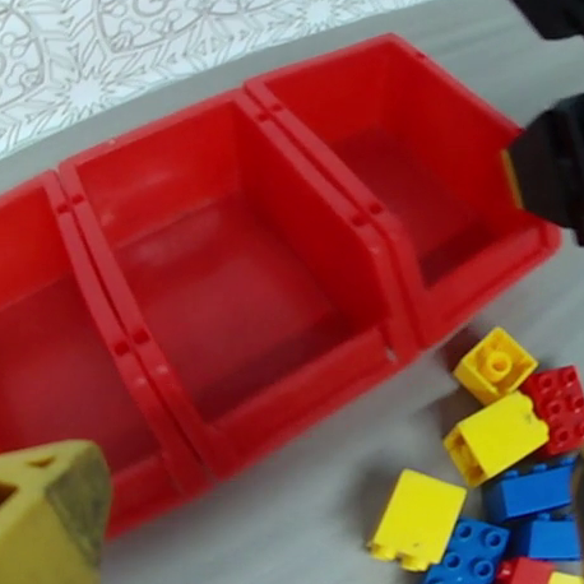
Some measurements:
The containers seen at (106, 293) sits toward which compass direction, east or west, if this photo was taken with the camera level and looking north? west
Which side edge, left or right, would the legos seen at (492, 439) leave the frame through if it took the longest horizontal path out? left
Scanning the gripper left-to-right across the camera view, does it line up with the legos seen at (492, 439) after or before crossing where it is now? after
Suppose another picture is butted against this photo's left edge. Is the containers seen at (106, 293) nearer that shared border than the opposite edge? yes
